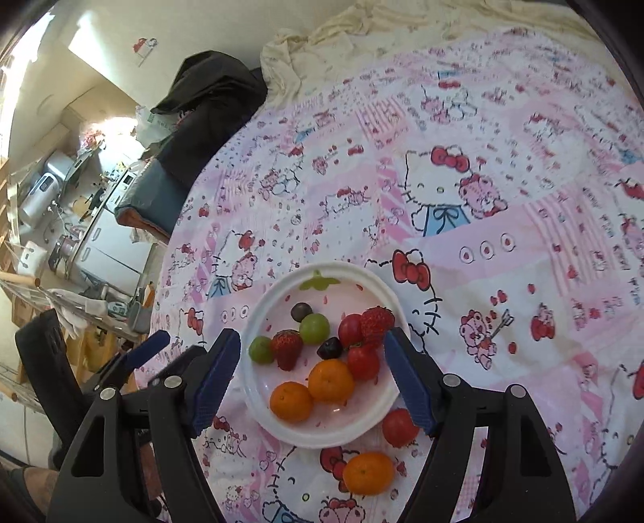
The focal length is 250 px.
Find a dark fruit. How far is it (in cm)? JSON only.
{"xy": [329, 349], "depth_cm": 23.2}
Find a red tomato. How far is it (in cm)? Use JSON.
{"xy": [399, 429], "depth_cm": 15.7}
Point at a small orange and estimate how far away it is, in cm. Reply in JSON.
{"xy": [292, 402], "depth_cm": 21.3}
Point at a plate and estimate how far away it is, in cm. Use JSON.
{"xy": [336, 289], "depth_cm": 27.6}
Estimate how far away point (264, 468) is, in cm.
20.9
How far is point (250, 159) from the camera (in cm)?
53.6
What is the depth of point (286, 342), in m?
0.26
